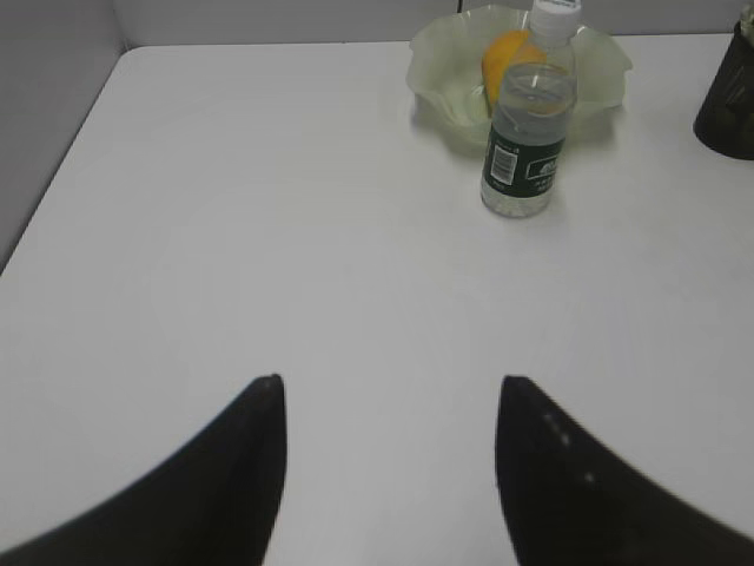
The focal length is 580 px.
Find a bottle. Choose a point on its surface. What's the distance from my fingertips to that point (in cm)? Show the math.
Where the fingertips would meet: pixel (390, 434), depth ≈ 12.0 cm
Bottle: pixel (533, 111), depth ≈ 41.4 cm
Ahead = object depth − fingertip depth = 41.4 − 12.0 = 29.4 cm
Right of the fingertips ≈ 10.8 cm
Down from the fingertips ≈ -14.3 cm
Total distance = √(ahead² + right² + down²) = √(29.4² + 10.8² + (-14.3)²) = 34.4 cm
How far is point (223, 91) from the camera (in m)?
0.625
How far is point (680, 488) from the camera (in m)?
0.336
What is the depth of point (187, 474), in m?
0.081
